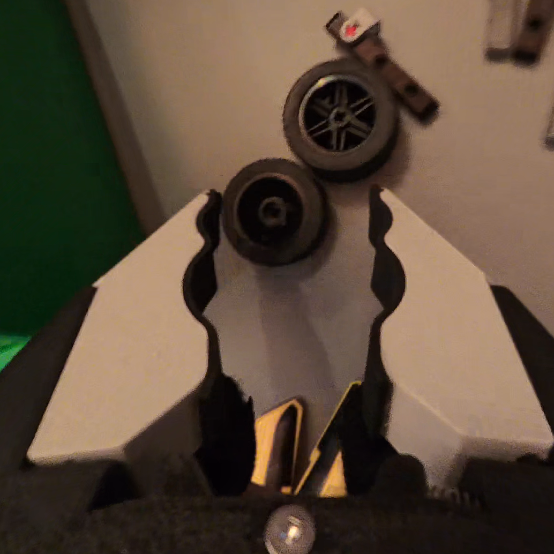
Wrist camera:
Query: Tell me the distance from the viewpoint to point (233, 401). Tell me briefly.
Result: Along the camera's viewing axis, point (233, 401) is 19.1 centimetres out.
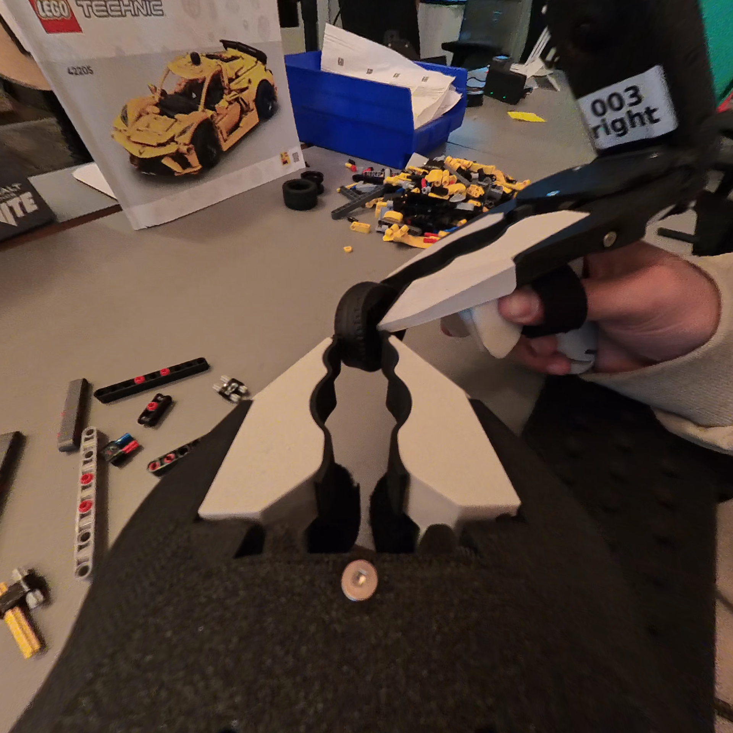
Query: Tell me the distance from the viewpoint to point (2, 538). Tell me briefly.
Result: Along the camera's viewing axis, point (2, 538) is 16.0 centimetres out.
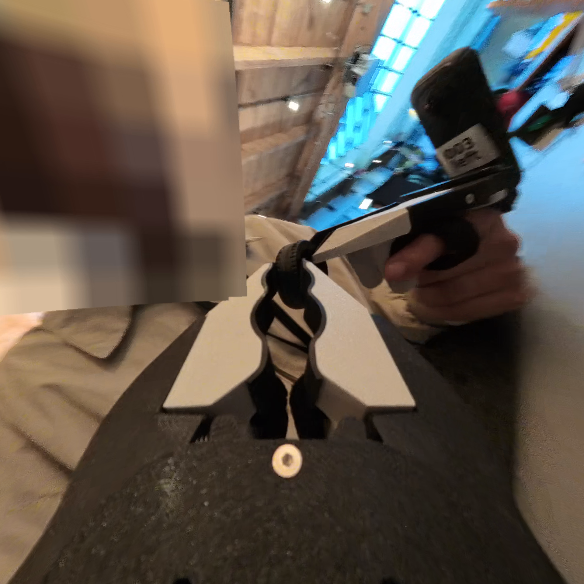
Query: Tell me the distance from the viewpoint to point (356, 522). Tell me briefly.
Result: Along the camera's viewing axis, point (356, 522) is 4.2 centimetres out.
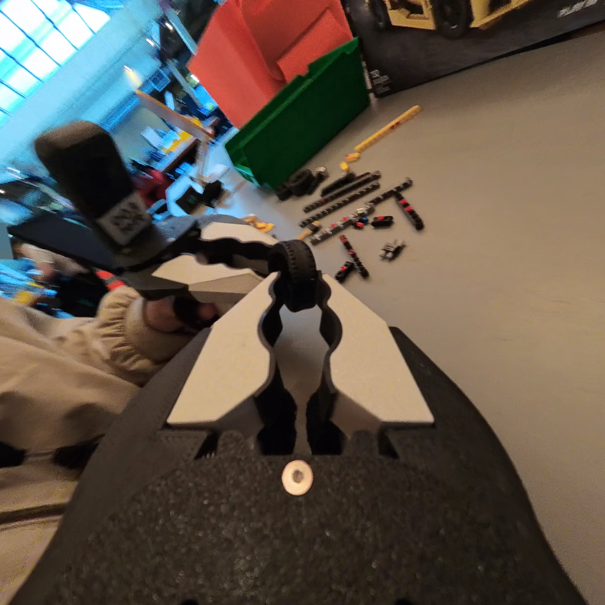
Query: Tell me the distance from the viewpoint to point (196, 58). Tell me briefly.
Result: Along the camera's viewing axis, point (196, 58) is 71.4 centimetres out.
